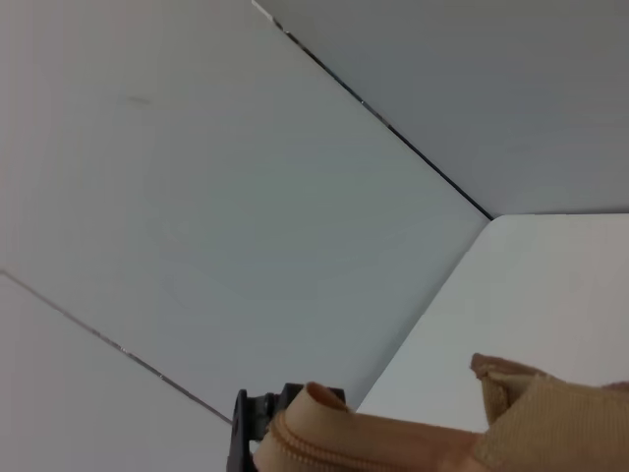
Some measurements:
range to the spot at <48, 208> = 63.5 centimetres
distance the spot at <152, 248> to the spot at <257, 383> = 20.3 centimetres
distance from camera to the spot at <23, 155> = 62.5 centimetres
